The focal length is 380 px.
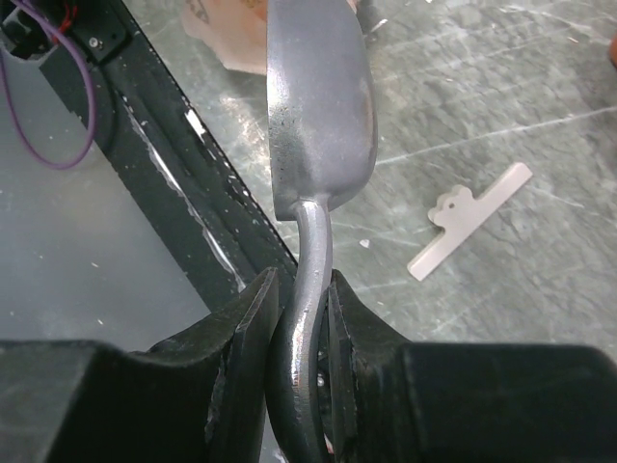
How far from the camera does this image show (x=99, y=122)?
16.92 inches

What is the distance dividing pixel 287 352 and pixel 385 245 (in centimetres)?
29.5

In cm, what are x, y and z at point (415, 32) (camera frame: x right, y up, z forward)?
(9.6, 19.1, 36.6)

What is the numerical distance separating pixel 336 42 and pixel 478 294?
0.326 metres

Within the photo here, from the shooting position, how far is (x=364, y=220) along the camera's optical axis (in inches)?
15.54

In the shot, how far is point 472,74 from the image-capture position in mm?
361

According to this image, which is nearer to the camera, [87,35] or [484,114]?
[484,114]

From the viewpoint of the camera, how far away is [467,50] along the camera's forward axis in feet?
1.179

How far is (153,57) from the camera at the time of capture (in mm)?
415

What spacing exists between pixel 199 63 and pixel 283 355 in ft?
1.264

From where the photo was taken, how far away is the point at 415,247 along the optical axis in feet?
1.275

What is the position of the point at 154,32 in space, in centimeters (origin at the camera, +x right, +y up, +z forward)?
(-17.7, 21.6, 41.2)

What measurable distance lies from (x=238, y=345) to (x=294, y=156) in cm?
6.8

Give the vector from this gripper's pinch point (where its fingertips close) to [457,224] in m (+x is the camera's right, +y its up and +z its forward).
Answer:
(0.144, 0.023, 0.220)

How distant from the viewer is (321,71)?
0.126 m

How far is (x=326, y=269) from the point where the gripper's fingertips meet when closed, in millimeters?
24

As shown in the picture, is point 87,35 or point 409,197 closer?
point 409,197

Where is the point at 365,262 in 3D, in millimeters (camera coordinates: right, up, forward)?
(53, -35, 400)

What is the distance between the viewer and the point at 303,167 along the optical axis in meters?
0.127

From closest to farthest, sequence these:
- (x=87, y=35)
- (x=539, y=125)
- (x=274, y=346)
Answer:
(x=274, y=346), (x=539, y=125), (x=87, y=35)

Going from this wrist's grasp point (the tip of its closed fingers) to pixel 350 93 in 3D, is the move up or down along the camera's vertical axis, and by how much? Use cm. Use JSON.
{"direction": "up", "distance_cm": 6.5}

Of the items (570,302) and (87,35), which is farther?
(87,35)

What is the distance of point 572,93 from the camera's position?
34.8 cm

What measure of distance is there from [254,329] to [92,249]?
439mm

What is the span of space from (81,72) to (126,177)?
0.419ft

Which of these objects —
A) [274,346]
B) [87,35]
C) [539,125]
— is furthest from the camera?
[87,35]

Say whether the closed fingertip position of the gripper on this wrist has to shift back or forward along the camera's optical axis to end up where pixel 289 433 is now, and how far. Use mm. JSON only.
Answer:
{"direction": "back", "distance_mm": 49}
